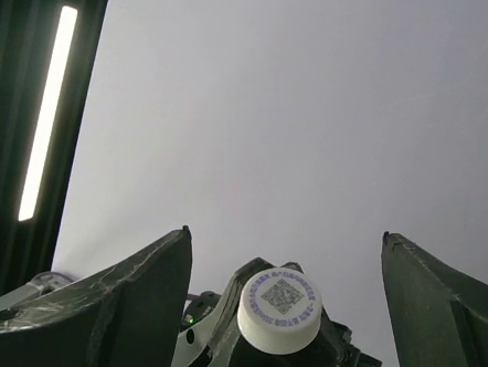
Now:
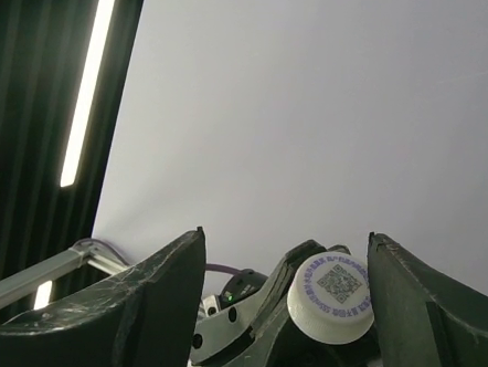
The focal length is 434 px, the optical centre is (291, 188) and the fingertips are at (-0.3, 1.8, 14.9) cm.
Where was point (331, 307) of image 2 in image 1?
[274, 318]
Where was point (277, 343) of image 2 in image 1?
[233, 359]
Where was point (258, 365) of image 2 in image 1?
out of view
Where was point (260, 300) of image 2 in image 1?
[214, 319]
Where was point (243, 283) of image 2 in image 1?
[204, 305]
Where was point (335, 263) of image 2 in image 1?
[279, 278]
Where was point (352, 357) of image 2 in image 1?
out of view
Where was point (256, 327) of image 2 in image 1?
[213, 346]
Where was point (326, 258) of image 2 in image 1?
[271, 273]
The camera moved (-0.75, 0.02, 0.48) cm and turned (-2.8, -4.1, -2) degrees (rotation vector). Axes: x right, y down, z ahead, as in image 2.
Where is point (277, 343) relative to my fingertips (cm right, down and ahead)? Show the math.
Match in image 1: (233, 359)
Lens distortion: small
Corrected for the turn = (233, 359) rotated by (2.8, 4.1, 2) degrees = (260, 332)
Parallax in x = 260 - 277 = -17 px
Pixels from centre = 260 - 291 = -31 px
Depth = (focal length · move right - pixels from centre · move ahead) / parallax = (434 · (-0.75) - (-31) · 0.48) / (-17) = (-325.5 - (-14.88)) / (-17) = -310.62 / (-17) = 18.3 cm
Right of the camera = (x - centre x) · depth / focal length = (277 - 291) · 18.3 / 434 = -0.6 cm
Down from the camera = (y - centre y) · depth / focal length = (343 - 188) · 18.3 / 434 = 6.5 cm
Offset = (right, down, depth) - fingertips = (-0.6, 6.5, 18.3) - (-0.3, 1.8, 14.9) = (-0.3, 4.7, 3.4) cm
Between the fingers? no
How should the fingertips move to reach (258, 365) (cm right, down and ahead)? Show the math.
Match in image 1: out of view, so can't triangulate
Depth by eye ≈ 19.6 cm
Right of the camera = (x - centre x) · depth / focal length = (258 - 291) · 19.6 / 434 = -1.5 cm
Down from the camera = (y - centre y) · depth / focal length = (365 - 188) · 19.6 / 434 = 8.0 cm
Offset = (right, down, depth) - fingertips = (-1.5, 8.0, 19.6) - (-0.3, 1.8, 14.9) = (-1.2, 6.2, 4.7) cm
Between the fingers? no
